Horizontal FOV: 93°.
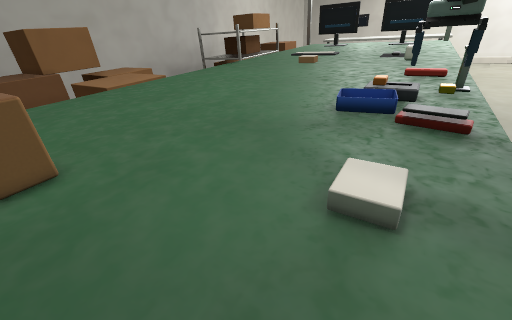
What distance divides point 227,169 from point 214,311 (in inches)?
11.87

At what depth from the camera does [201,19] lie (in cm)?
446.0

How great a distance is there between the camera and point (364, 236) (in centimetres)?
33.8

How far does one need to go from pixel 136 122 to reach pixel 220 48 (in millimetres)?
4701

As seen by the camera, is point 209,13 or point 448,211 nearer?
point 448,211

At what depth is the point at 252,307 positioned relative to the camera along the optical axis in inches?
10.30

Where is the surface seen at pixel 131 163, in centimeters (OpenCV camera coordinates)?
(-29.6, 0.8, 58.1)

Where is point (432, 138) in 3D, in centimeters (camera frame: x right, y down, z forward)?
(43.1, -5.3, 59.6)

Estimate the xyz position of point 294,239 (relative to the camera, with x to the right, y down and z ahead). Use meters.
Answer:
(0.054, 0.111, 0.342)

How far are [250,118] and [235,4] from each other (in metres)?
5.341

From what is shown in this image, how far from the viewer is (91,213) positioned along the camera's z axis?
16.61 inches

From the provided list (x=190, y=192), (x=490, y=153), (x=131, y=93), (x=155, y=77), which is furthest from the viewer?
(x=155, y=77)

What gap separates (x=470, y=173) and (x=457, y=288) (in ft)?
0.939

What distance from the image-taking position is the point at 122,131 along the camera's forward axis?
78.5 centimetres

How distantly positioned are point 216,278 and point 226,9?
18.566 ft

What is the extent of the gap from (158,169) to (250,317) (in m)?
0.389

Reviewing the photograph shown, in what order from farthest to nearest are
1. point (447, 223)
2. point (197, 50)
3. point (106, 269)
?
point (197, 50), point (447, 223), point (106, 269)

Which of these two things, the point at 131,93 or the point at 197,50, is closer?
the point at 131,93

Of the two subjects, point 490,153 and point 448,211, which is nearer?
point 448,211

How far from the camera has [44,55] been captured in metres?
1.885

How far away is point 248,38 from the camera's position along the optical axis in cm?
406.0

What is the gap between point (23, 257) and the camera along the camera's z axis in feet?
1.128

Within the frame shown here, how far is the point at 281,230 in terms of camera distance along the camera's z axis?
0.358 m
